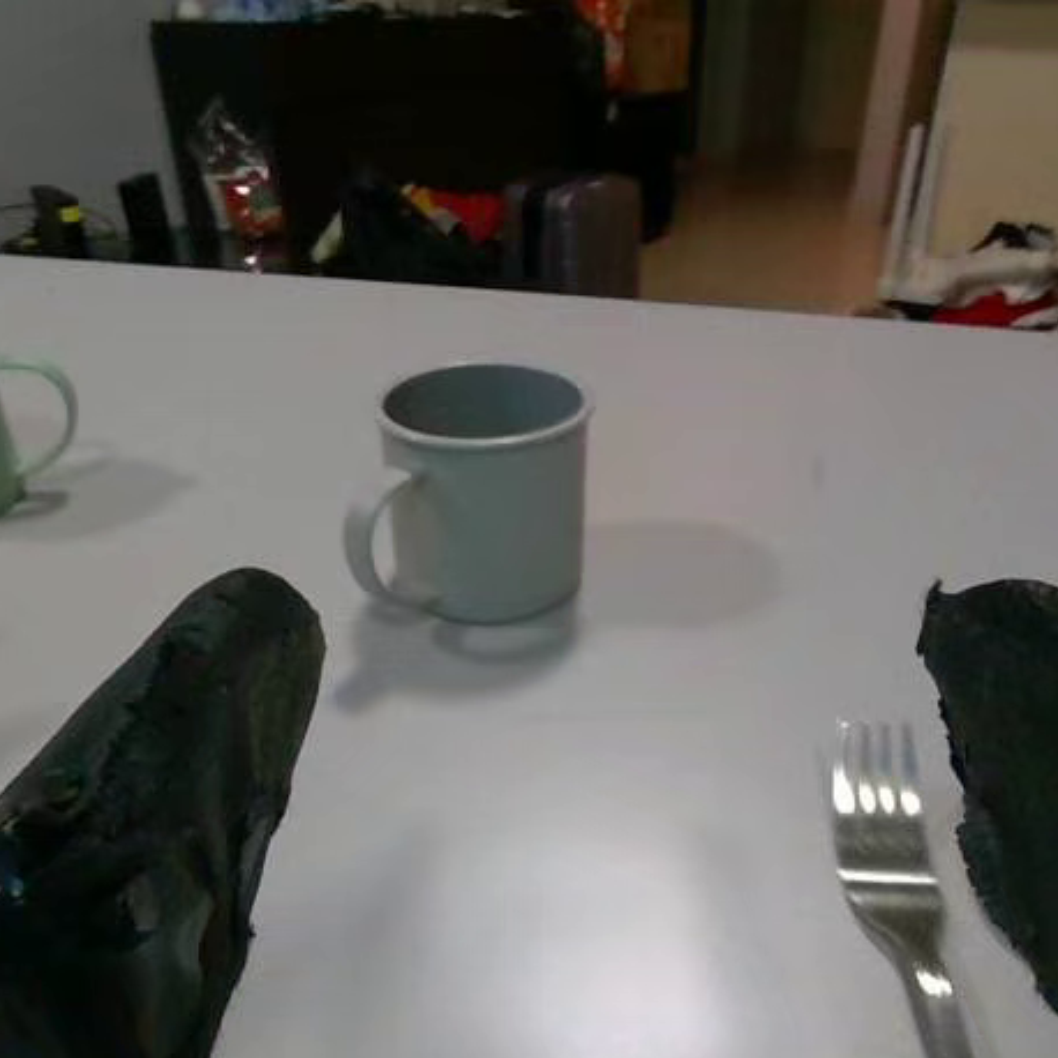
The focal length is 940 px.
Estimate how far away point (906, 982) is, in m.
0.23
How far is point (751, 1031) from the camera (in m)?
0.22
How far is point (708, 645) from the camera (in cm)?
34.5
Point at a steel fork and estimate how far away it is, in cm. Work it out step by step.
Position in the image: (895, 888)
Edges: (861, 926), (943, 909)
Apparent size = sqrt((943 - 861)**2 + (926 - 909)**2) = 84 px
Actual size ~ 2.3 cm
Distance from the camera = focal length * actual size / apparent size = 940 * 2.3 / 84 = 25.7 cm
